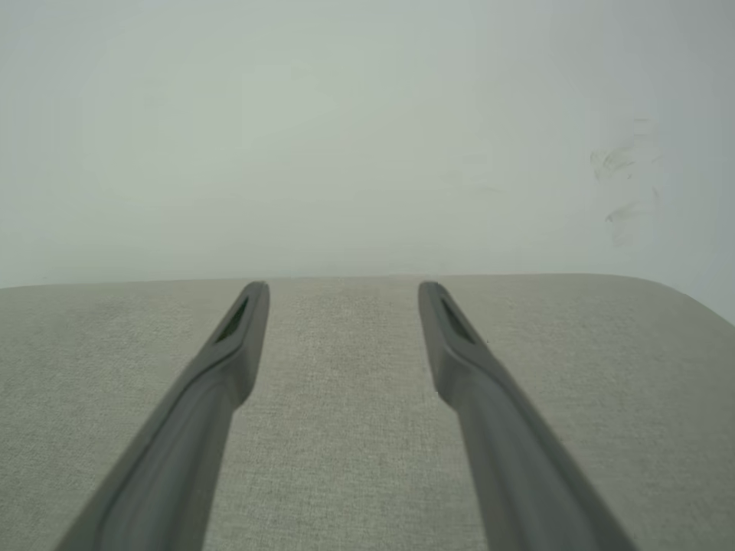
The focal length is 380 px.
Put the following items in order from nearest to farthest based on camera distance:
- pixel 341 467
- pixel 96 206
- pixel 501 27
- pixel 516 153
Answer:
pixel 341 467, pixel 501 27, pixel 516 153, pixel 96 206

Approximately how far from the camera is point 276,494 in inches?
8.71

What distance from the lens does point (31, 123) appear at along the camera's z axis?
60.6 cm

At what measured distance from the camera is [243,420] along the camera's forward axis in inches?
10.57

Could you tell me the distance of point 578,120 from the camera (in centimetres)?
57.1

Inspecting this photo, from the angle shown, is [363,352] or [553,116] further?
[553,116]

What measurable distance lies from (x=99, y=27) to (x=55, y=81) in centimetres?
12.9

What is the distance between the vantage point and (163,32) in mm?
540

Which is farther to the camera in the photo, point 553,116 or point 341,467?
point 553,116

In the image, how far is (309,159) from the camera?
61.3cm

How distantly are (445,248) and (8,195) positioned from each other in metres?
0.864

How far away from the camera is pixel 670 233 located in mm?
636

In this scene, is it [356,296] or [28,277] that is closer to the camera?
[356,296]

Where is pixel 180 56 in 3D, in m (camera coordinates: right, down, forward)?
(-0.296, -0.349, 0.554)

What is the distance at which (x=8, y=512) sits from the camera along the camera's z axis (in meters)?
0.208

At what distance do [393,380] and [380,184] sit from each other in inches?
15.77

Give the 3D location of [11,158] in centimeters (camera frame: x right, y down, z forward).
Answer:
(-68.2, -22.4, 63.4)

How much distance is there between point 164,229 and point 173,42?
12.66 inches

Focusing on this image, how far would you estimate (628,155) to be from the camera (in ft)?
1.930

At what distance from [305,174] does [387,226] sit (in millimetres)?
167

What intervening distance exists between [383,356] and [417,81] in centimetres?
43.3

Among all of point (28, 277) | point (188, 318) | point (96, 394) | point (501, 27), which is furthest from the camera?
point (28, 277)

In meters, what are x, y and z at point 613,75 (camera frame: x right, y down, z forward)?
(0.353, -0.288, 0.543)
